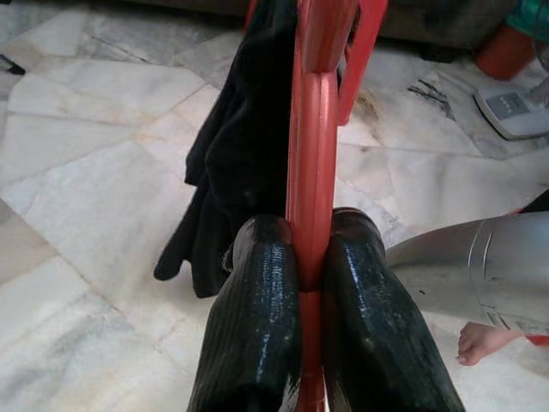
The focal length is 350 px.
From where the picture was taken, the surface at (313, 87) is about 0.078 m away.
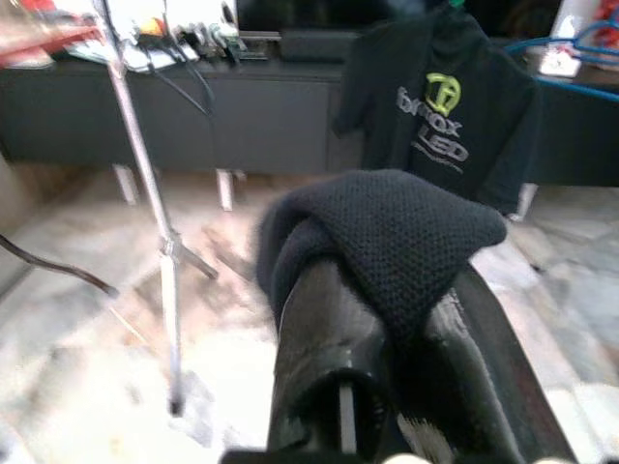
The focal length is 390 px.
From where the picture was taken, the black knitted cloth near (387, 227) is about 0.064 m away.
